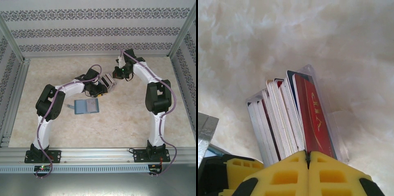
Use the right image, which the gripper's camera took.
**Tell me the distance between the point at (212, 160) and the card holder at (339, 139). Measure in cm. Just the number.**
15

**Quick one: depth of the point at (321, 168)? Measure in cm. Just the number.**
7

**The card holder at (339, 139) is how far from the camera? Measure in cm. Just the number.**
18

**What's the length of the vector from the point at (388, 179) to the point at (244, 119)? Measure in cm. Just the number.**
21

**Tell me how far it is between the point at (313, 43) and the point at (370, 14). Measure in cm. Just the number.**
7

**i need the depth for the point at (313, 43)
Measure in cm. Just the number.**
19

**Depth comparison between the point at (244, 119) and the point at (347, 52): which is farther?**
point at (244, 119)

